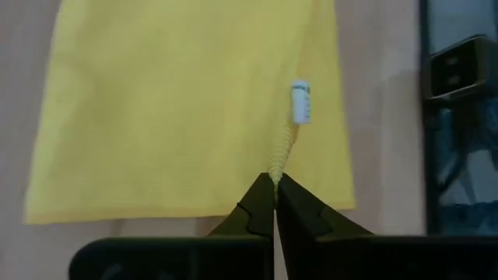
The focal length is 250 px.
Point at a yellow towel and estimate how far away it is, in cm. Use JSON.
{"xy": [173, 70], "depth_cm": 17.0}
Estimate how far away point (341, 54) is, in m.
0.218
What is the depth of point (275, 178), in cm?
9.8
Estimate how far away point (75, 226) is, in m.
0.138
